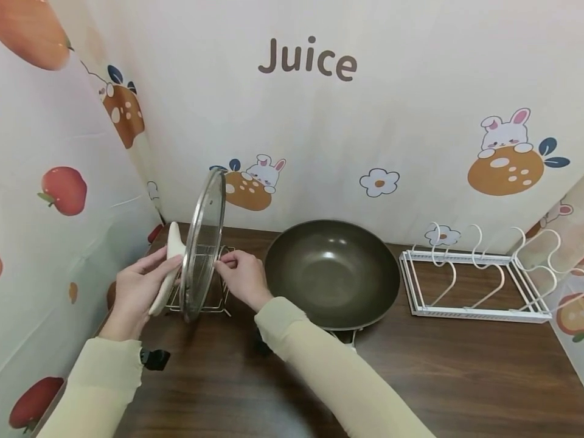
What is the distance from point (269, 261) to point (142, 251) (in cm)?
34.3

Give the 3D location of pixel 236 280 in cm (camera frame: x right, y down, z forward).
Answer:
(-9.1, 11.4, 47.5)

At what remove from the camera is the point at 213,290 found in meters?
0.675

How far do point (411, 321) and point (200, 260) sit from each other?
19.56 inches

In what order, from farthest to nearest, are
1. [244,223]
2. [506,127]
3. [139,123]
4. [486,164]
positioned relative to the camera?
[244,223] > [139,123] > [486,164] > [506,127]

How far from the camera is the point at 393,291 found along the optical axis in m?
0.585

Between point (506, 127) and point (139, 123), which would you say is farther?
point (139, 123)

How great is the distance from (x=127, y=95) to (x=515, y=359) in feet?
3.301

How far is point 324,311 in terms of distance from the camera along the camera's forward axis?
57.7cm

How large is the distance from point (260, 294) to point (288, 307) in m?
0.057

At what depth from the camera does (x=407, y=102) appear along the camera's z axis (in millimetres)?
469

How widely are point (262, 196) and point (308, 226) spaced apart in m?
0.134

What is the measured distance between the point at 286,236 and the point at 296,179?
0.504ft

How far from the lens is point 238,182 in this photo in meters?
0.670

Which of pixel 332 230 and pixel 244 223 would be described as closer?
pixel 332 230

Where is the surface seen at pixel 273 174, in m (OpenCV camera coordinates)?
(-0.040, -0.107, 0.624)

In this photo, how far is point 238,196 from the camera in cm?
69.6

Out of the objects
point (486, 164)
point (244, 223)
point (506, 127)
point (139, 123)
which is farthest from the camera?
point (244, 223)

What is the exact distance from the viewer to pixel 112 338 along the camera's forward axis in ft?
1.298

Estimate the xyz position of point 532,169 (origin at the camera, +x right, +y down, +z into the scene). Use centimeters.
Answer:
(48.7, -11.0, 53.7)

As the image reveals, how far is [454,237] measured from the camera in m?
0.728

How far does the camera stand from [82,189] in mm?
572
